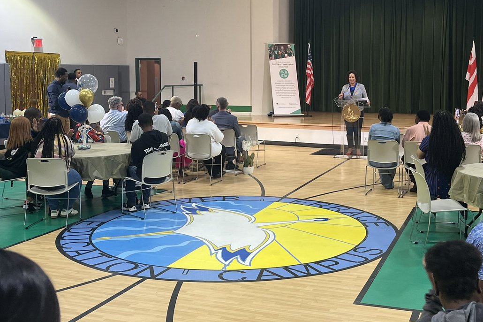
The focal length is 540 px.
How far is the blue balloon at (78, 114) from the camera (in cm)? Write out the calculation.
Edge pixels: (78, 104), (78, 123)
True size ≈ 24.3 cm
Size in pixels = 123 - 104 = 19 px
Distance from the camera = focal length * true size / size in pixels = 540 * 24.3 / 19 = 690.6 cm
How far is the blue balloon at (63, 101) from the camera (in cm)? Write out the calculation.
Edge pixels: (61, 92), (68, 110)
True size ≈ 27.0 cm
Size in pixels = sqrt((68 - 61)^2 + (110 - 92)^2) = 19 px
Distance from the camera = focal length * true size / size in pixels = 540 * 27.0 / 19 = 767.4 cm
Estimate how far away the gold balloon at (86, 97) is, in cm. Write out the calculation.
Edge pixels: (86, 88), (86, 107)
True size ≈ 25.1 cm
Size in pixels = 107 - 88 = 19 px
Distance from the camera = focal length * true size / size in pixels = 540 * 25.1 / 19 = 713.4 cm
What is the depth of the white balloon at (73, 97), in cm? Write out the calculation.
Edge pixels: (70, 89), (74, 105)
True size ≈ 21.8 cm
Size in pixels = sqrt((74 - 70)^2 + (105 - 89)^2) = 16 px
Distance from the camera = focal length * true size / size in pixels = 540 * 21.8 / 16 = 735.8 cm
